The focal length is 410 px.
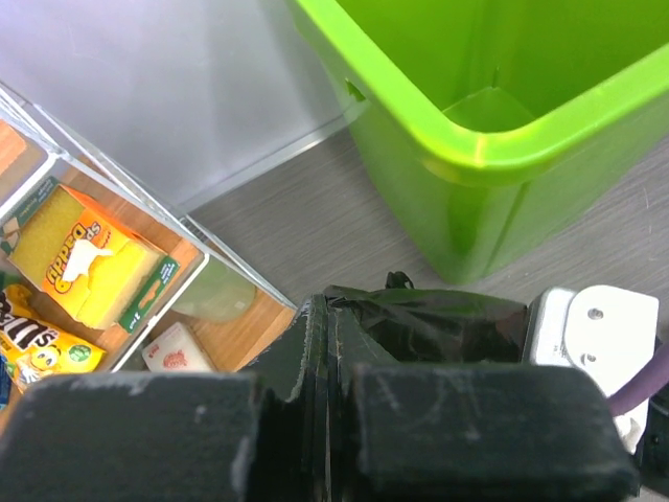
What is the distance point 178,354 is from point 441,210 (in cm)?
40.9

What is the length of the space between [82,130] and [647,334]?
0.590 metres

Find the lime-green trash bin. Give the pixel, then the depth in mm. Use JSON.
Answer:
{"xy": [470, 146], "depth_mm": 179}

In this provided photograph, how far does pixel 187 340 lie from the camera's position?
1.823 ft

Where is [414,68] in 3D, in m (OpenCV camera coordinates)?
(0.098, -0.229, 0.506)

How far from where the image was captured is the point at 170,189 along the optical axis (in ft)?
2.154

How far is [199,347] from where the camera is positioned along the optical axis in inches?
21.91

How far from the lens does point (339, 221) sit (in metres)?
0.605

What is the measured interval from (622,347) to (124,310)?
334 millimetres

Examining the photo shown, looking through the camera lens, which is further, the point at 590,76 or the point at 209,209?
the point at 209,209

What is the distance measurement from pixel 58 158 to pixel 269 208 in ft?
1.428

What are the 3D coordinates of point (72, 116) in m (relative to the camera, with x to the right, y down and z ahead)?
(-0.315, -0.164, 0.486)

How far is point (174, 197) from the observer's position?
67.2 cm

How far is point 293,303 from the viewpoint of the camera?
57.9 cm

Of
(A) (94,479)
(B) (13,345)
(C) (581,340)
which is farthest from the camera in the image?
(B) (13,345)

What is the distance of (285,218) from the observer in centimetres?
62.6

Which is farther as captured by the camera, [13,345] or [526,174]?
[13,345]

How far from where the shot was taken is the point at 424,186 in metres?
0.327
